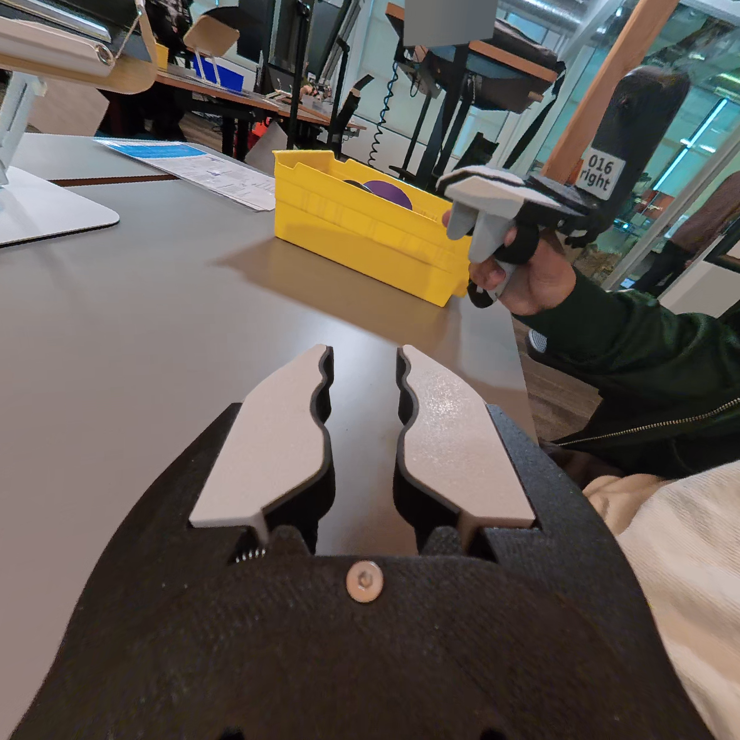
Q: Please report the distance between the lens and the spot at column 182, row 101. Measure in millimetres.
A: ~1831 millimetres
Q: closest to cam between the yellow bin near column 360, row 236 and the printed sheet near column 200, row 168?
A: The yellow bin
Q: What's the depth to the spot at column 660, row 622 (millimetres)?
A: ~199 millimetres
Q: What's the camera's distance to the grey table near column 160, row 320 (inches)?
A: ~9.8 inches
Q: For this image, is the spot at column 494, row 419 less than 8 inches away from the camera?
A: Yes
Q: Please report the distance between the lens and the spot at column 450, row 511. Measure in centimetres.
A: ~6.5 centimetres
